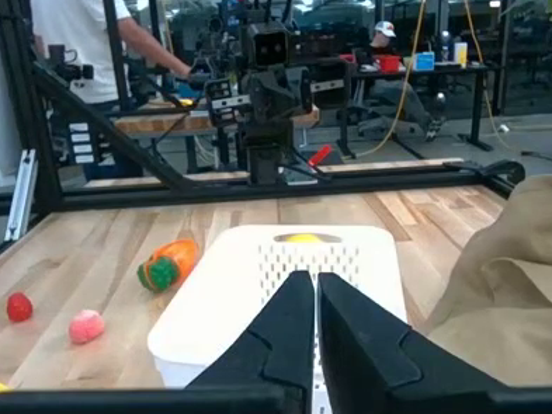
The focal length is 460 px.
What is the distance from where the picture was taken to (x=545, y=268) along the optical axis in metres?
0.355

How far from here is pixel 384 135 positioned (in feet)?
15.782

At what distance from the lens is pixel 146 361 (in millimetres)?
378

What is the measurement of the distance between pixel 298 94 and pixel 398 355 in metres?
0.518

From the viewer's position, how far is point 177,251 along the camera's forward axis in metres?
0.509

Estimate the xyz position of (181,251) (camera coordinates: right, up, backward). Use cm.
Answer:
(-10.5, -5.0, -51.3)

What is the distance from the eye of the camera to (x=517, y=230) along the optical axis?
382mm

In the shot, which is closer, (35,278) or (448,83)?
(35,278)

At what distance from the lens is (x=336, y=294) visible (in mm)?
92

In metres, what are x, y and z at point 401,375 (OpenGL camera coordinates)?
(0.017, -0.023, -0.062)

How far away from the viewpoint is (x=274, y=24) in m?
0.575

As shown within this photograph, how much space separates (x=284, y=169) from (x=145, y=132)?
1.113 metres

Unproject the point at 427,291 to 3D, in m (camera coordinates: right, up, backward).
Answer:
(0.154, -0.085, -0.458)

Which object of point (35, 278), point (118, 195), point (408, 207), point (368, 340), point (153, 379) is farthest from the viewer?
point (118, 195)

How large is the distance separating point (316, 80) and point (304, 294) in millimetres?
537

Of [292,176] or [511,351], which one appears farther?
[292,176]

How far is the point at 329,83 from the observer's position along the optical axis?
0.595 metres

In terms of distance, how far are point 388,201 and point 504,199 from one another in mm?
176

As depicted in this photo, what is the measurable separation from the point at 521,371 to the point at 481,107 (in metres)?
5.114

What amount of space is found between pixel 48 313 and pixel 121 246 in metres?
0.163

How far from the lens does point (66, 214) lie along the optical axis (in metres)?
0.743

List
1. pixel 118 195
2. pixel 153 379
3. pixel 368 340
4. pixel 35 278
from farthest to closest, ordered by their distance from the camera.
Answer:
pixel 118 195 → pixel 35 278 → pixel 153 379 → pixel 368 340
